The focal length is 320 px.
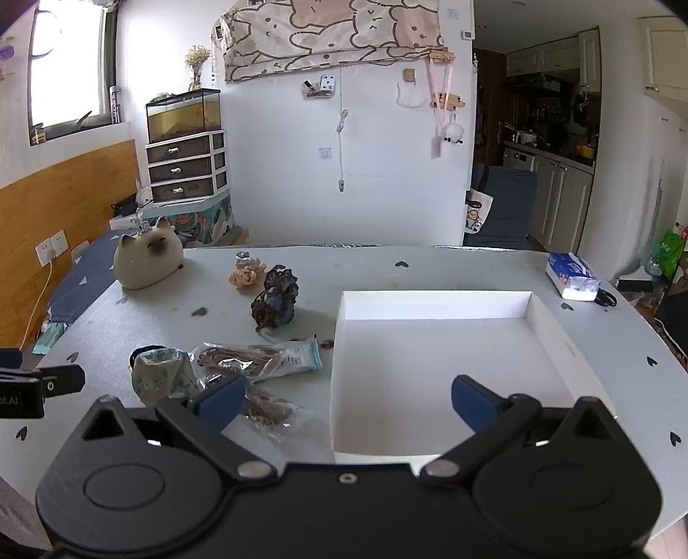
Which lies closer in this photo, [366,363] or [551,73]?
[366,363]

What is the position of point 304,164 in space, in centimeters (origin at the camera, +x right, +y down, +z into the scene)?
(-21.5, -61.9, 137.3)

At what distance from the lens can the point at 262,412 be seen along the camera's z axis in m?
0.332

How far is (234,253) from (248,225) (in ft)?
2.910

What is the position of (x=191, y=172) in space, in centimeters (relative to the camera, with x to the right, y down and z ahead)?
(-67.6, -53.6, 116.7)

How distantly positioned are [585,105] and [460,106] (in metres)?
1.415

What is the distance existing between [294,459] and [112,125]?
1.698 metres

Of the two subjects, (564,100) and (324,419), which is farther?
(564,100)

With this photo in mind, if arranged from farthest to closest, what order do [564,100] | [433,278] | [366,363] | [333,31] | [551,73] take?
[564,100]
[551,73]
[333,31]
[433,278]
[366,363]

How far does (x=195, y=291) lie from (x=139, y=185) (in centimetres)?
128.8

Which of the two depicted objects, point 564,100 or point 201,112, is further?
point 564,100

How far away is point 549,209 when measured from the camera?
2215 mm

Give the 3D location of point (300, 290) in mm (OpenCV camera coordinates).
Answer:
(-92, -16, 581)

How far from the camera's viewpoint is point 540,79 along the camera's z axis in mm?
2050

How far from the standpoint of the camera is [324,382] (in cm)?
39.0

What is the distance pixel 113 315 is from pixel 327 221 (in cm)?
114.9

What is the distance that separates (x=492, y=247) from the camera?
1.603 metres

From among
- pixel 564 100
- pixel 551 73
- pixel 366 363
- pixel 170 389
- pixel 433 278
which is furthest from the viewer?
pixel 564 100

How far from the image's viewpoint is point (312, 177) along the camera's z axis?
4.616 feet

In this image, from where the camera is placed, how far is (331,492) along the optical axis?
5.1 centimetres

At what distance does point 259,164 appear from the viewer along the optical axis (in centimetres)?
137.3

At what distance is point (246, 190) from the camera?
1.444 m

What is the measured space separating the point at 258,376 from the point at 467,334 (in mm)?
305
